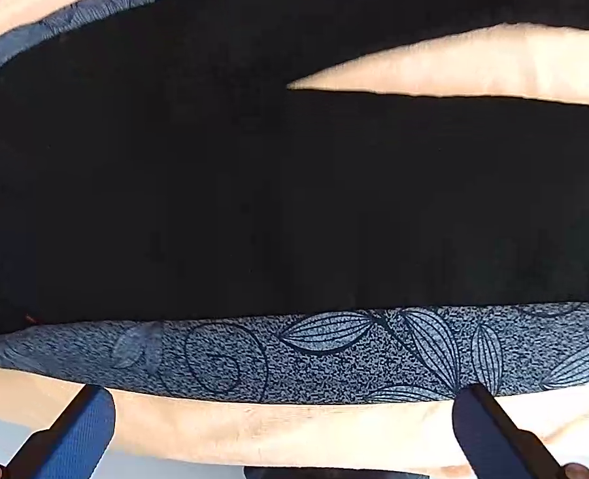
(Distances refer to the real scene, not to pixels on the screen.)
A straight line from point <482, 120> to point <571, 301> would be 123 mm long.
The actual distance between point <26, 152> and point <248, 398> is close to 287 mm.
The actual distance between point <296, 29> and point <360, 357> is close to 231 mm.
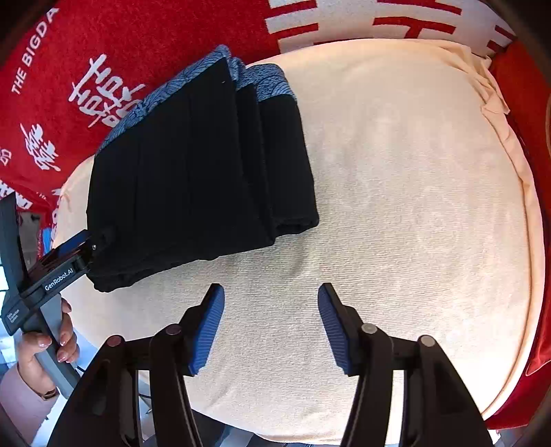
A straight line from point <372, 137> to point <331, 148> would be 38 mm long.
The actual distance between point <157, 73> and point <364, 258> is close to 317 mm.
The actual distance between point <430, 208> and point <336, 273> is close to 92 mm.
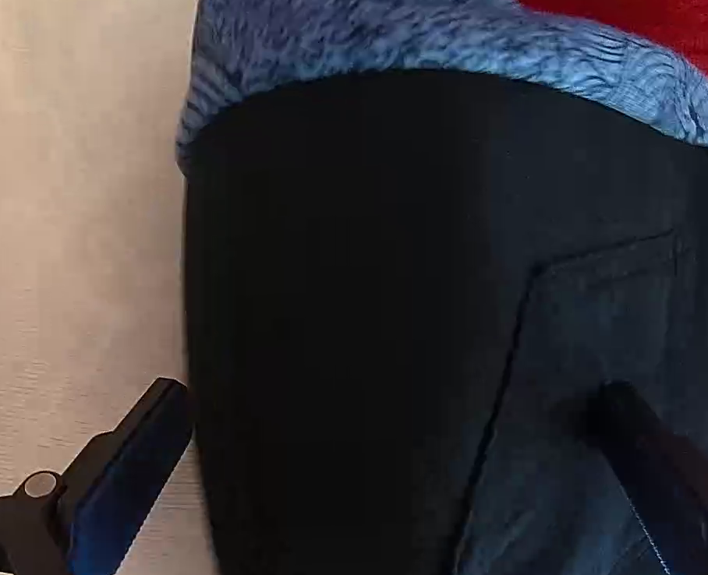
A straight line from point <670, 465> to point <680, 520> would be 11 mm long.
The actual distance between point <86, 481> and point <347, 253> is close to 62 mm.
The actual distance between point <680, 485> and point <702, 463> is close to 7 mm.
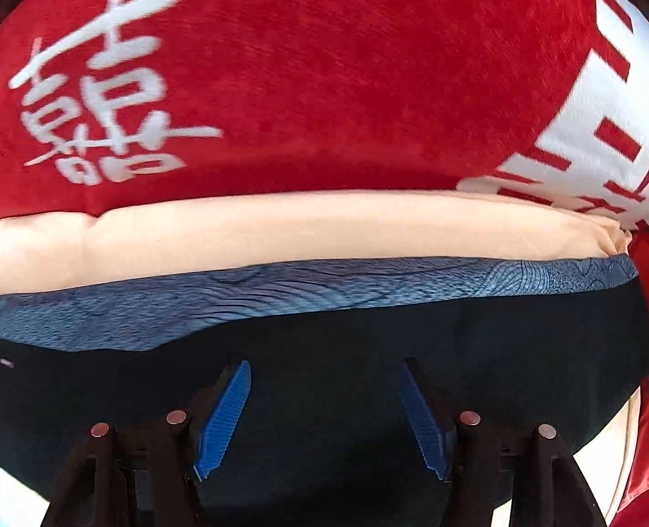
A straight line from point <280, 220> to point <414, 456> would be 176 mm long.
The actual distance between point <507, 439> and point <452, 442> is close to 19 mm.
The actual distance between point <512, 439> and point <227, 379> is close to 101 mm.
